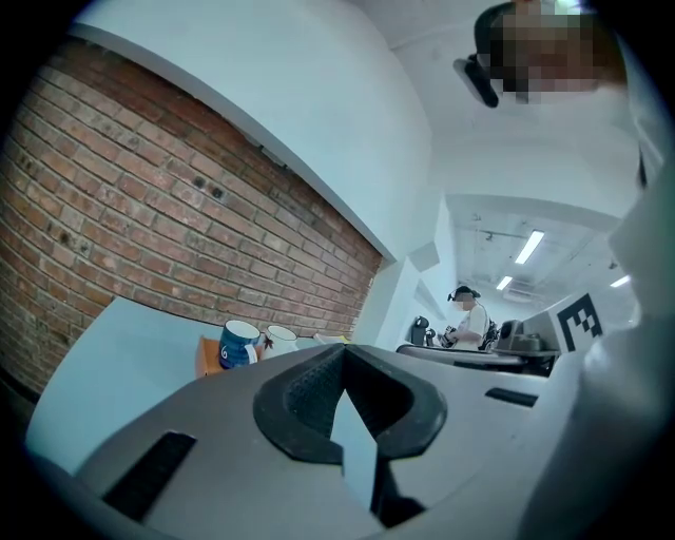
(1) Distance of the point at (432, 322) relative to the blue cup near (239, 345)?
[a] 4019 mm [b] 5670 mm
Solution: [a] 4019 mm
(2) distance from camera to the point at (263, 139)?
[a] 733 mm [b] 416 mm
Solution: [b] 416 mm
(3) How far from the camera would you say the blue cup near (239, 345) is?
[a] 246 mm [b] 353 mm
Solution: [a] 246 mm
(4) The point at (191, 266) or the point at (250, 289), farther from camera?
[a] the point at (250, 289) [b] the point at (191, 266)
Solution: [a] the point at (250, 289)
